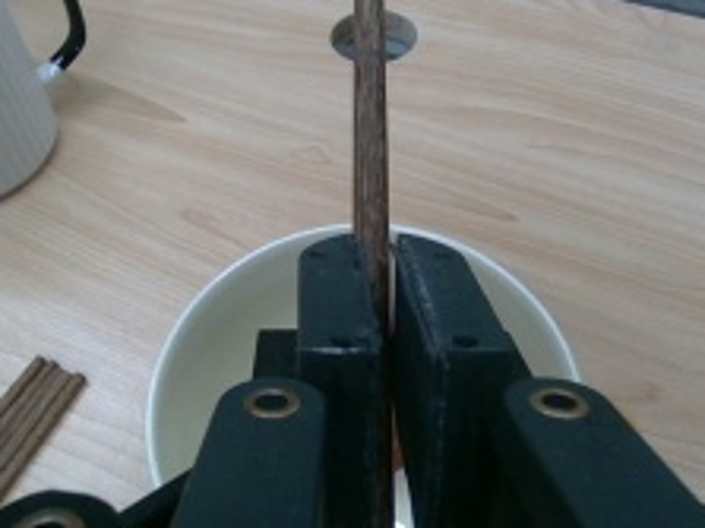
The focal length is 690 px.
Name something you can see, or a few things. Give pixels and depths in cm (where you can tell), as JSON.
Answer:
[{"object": "long dark wooden chopstick", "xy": [371, 109]}, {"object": "white bowl", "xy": [194, 346], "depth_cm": 21.0}]

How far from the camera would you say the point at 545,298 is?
289 millimetres

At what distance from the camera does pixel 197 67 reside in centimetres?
38.2

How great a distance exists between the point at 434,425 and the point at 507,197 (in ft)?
0.84

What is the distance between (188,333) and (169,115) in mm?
189

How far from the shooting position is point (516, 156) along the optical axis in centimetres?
33.5

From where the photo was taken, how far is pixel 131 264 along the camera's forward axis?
0.30 metres

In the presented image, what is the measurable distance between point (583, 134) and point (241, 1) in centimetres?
22.0

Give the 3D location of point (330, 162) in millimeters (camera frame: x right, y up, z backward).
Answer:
(-11, 50, -336)

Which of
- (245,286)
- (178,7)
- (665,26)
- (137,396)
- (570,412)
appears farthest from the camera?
(178,7)

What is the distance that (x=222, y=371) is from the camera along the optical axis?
0.725 ft

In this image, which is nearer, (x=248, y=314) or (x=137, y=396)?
(x=248, y=314)

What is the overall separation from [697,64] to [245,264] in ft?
0.94

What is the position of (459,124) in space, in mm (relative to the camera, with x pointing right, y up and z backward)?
(54, 70, -349)

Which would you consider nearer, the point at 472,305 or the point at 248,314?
the point at 472,305

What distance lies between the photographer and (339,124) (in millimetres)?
351

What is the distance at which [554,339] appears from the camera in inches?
7.87

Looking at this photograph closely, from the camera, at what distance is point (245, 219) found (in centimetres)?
31.7
